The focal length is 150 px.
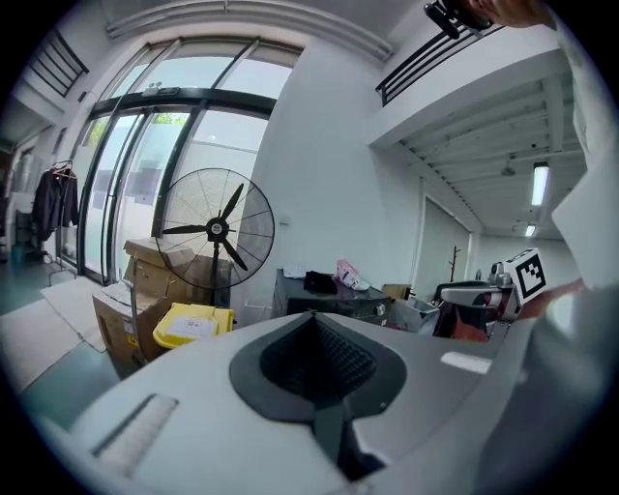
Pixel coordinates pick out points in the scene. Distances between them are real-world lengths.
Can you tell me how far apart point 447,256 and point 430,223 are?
1.189 meters

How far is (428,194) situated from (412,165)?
0.724 metres

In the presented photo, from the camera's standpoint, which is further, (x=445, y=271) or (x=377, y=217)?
(x=445, y=271)

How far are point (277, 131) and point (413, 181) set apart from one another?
78.31 inches

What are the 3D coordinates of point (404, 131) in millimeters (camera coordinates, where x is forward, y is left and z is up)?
(1107, -942, 1162)

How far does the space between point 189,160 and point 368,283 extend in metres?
2.043

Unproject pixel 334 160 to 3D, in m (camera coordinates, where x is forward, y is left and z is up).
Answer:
(1.369, -0.227, 0.866)

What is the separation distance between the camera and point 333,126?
52.47 inches

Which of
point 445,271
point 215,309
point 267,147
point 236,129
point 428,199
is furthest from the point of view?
point 445,271

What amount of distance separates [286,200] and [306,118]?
3.061 ft

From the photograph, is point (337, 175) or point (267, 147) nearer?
point (267, 147)

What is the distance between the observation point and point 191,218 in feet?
2.467

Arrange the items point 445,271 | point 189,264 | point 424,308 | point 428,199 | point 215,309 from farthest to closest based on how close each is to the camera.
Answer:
point 445,271
point 428,199
point 424,308
point 189,264
point 215,309

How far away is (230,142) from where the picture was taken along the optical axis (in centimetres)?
130.8

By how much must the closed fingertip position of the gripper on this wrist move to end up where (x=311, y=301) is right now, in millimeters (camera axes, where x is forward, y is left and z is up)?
(462, 8, -175)

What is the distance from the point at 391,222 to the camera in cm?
169.6

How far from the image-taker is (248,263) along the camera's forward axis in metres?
0.957

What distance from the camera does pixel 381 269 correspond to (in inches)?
66.11

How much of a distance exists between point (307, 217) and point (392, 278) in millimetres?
1385

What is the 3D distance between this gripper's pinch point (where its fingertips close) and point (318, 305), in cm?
51.1

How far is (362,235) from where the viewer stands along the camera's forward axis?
1.541 metres

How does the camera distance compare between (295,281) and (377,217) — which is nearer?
(295,281)

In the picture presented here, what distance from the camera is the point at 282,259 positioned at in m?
1.279

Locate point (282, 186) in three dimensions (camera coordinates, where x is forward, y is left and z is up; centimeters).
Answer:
(123.2, 25.8, 52.6)

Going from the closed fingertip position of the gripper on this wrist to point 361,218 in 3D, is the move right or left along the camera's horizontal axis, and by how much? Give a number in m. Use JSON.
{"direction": "right", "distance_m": 0.526}

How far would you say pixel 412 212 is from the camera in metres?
1.856

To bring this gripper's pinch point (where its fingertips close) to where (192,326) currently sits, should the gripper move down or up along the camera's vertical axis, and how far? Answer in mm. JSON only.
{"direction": "down", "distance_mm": 347}
